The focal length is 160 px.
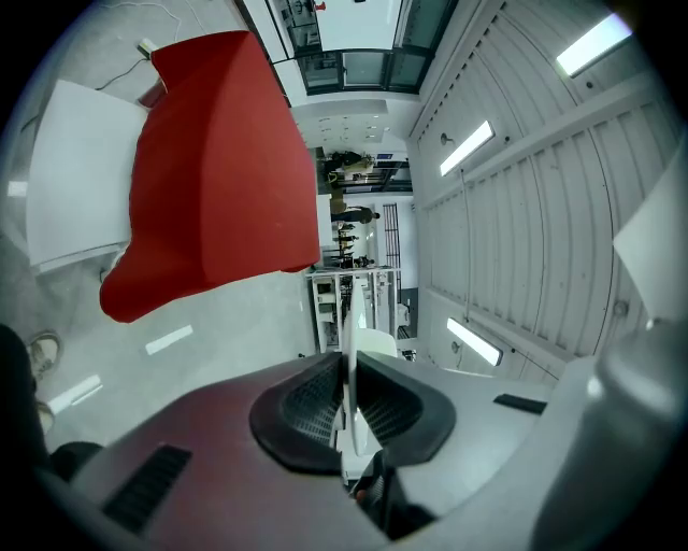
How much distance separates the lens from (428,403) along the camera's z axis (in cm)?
5.8
